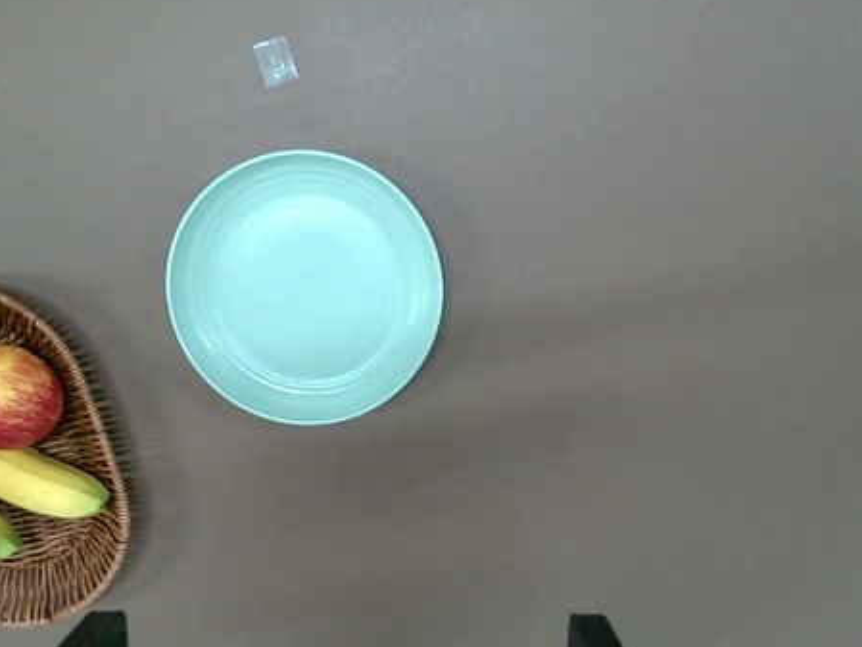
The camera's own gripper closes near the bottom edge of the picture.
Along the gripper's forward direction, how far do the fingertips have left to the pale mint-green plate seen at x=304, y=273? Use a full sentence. The approach-axis offset between the TCP and the pale mint-green plate seen at x=304, y=273 is 39.2 cm.
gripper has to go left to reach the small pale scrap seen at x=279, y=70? Yes
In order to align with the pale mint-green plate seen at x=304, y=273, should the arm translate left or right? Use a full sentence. The pale mint-green plate seen at x=304, y=273 lies to the gripper's left.
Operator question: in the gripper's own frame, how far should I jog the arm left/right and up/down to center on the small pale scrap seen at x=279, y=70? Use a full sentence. It's 7.3 cm left and 22.5 cm up in the gripper's frame.
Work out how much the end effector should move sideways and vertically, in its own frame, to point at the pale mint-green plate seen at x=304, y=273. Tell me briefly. Go 5.9 cm left and 8.3 cm up.
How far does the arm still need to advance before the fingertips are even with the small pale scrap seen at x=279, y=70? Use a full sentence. The approach depth from the fingertips to the small pale scrap seen at x=279, y=70 is about 37.6 cm.
